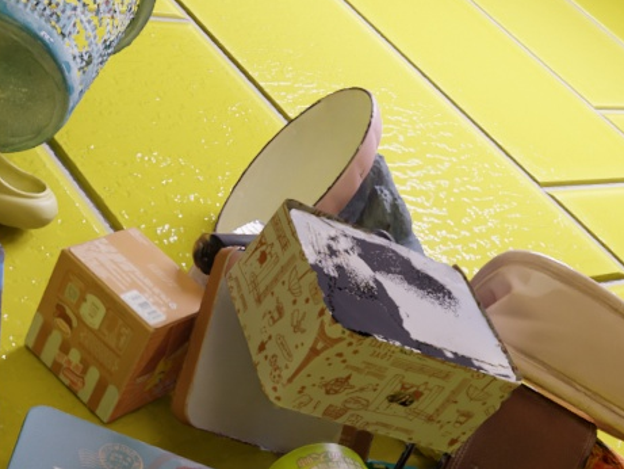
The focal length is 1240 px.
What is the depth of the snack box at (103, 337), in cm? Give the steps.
Opposite edges: (51, 272), (178, 374)
Real size across the view ≈ 11.7 cm
Apparent size = √((178 - 51)² + (374 - 272)²) = 163 px
Depth = focal length · real size / apparent size = 1240 · 11.7 / 163 = 89.0 cm
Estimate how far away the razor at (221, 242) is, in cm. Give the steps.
Opposite edges: (194, 266), (383, 230)
Real size across the view ≈ 14.7 cm
Apparent size = √((383 - 194)² + (266 - 230)²) = 192 px
Depth = focal length · real size / apparent size = 1240 · 14.7 / 192 = 94.9 cm
